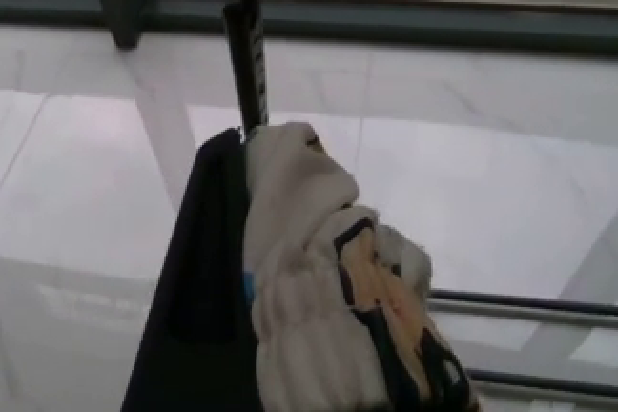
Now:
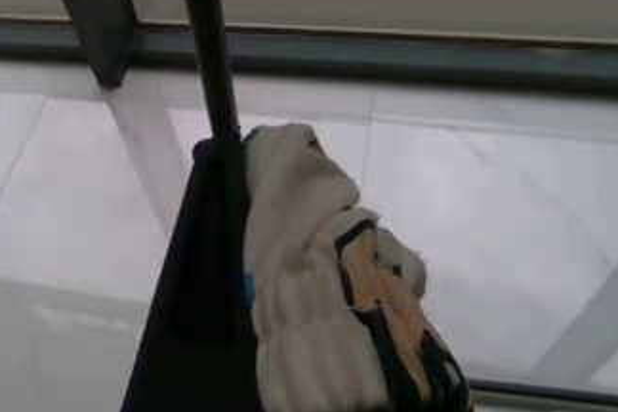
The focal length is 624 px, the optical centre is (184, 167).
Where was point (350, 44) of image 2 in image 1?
[349, 10]
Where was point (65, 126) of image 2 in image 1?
[85, 83]
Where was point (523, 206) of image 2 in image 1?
[506, 150]
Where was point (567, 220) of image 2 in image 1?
[546, 161]
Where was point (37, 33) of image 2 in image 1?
out of view
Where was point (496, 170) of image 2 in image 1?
[482, 119]
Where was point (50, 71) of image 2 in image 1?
[70, 36]
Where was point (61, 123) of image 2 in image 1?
[81, 80]
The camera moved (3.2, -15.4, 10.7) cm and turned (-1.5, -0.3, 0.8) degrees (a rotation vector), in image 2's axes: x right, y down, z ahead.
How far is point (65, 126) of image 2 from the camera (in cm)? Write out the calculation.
Same point in image 1: (85, 83)
Lens distortion: small
Corrected for the turn = (85, 83) rotated by (1.5, 0.3, -0.8) degrees = (87, 68)
Parallax in y = 68 - 126 = -58 px
Pixels from centre = 68 - 167 = -99 px
Depth = (focal length · move down - pixels from centre · move ahead) / parallax = (624 · (-15.4) - (-99) · 10.7) / (-58) = (-9609.6 - (-1059.3)) / (-58) = -8550.3 / (-58) = 147.4 cm
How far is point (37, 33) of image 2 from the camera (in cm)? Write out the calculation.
Same point in image 1: out of view, so can't triangulate
Depth ≈ 154.8 cm
